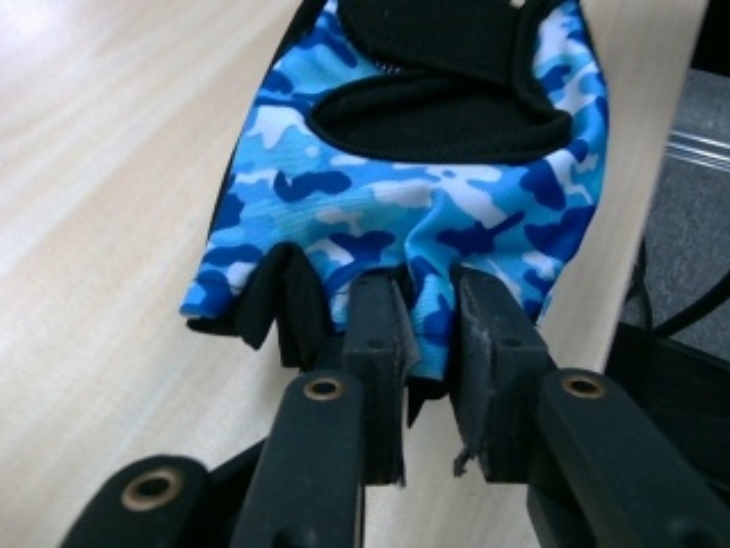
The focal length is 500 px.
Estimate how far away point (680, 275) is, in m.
0.95
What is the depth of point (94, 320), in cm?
15.9
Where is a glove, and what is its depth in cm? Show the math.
Pixel: (418, 163)
Endpoints: (240, 135), (595, 209)
Span in the image = sqrt((595 - 240)^2 + (209 - 135)^2) = 363 px
Actual span: about 6.8 cm
Depth = focal length * actual span / span in the image = 500 * 6.8 / 363 = 9.4 cm
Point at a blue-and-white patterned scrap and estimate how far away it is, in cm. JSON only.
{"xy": [375, 213], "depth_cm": 8.8}
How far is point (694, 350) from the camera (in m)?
0.35
